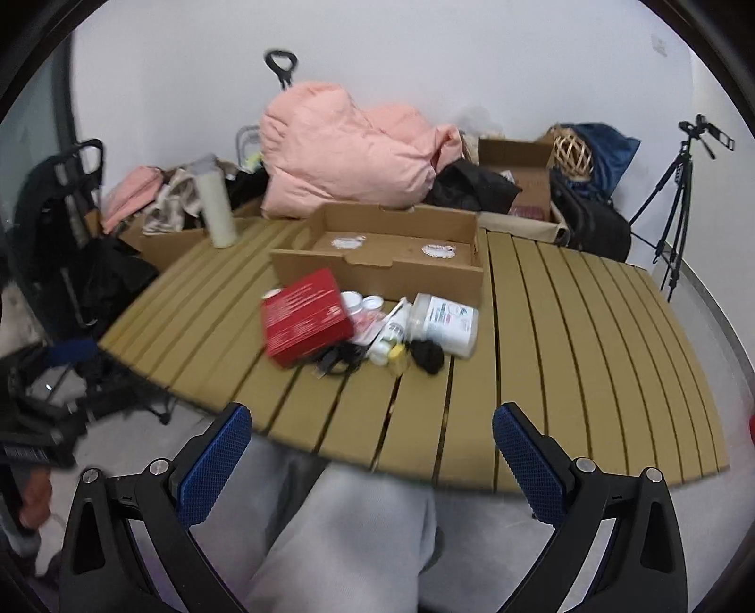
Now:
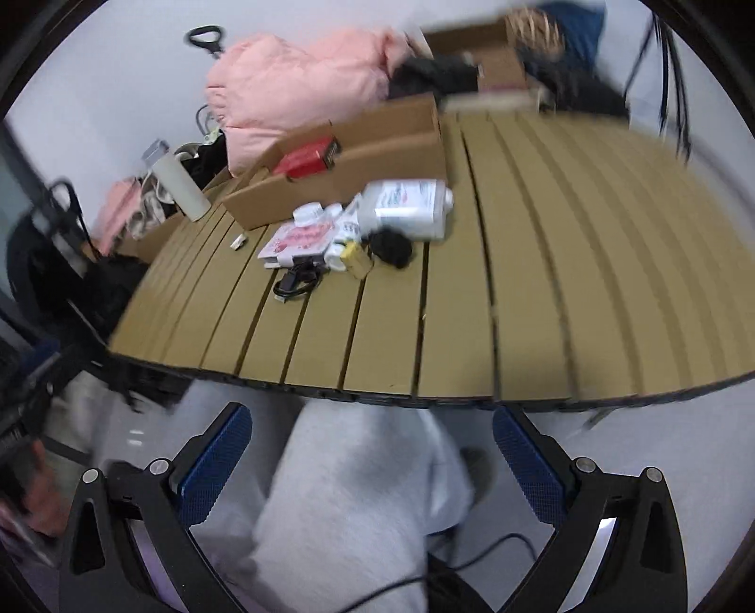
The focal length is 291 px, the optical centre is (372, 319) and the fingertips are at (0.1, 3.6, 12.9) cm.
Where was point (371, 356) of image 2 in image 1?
[402, 441]
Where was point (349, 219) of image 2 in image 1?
[396, 321]
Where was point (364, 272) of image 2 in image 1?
[400, 371]
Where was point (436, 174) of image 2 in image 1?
[473, 301]
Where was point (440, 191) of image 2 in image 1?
[475, 318]
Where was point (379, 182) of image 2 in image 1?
[428, 296]
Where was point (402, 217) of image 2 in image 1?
[443, 334]
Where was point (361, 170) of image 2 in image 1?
[412, 277]
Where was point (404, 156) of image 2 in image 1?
[450, 276]
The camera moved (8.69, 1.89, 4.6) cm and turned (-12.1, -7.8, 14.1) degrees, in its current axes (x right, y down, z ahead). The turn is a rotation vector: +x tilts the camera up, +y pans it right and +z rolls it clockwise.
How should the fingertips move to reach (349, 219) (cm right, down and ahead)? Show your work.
Match in image 1: (396, 321)
Lens distortion: small
Corrected for the turn = (396, 321) rotated by (12.1, 7.8, -14.1) degrees = (429, 247)
Disparity in x = 429 - 349 = 80 px
Pixels from centre = 429 - 372 = 57 px
Depth = (focal length * move right - pixels from centre * move ahead) / disparity = (291 * 8.69 - 57 * 4.6) / 80 = (2528.79 - 262.2) / 80 = 2266.59 / 80 = 28.3 cm
Right of the camera: about -2.4 cm
Down from the camera: about -10.1 cm
From the fingertips = (right, down, depth) - fingertips = (-2.4, -10.1, 28.3) - (0.1, 3.6, 12.9) = (-2.5, -13.7, 15.4) cm
Between the fingers? no
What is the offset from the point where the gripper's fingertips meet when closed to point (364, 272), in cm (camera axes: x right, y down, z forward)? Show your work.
Match in image 1: (400, 371)
Lens distortion: small
Corrected for the turn = (400, 371) rotated by (12.1, 7.8, -14.1) degrees = (444, 297)
Disparity in x = 444 - 364 = 80 px
Pixels from centre = 444 - 372 = 72 px
Depth = (focal length * move right - pixels from centre * move ahead) / disparity = (291 * 8.69 - 72 * 4.6) / 80 = (2528.79 - 331.2) / 80 = 2197.59 / 80 = 27.5 cm
Right of the camera = (x - centre x) * depth / focal length = (364 - 372) * 27.5 / 291 = -0.8 cm
Down from the camera = (y - centre y) * depth / focal length = (272 - 319) * 27.5 / 291 = -4.4 cm
From the fingertips = (right, down, depth) - fingertips = (-0.8, -4.4, 27.5) - (0.1, 3.6, 12.9) = (-0.9, -8.0, 14.6) cm
Between the fingers? no
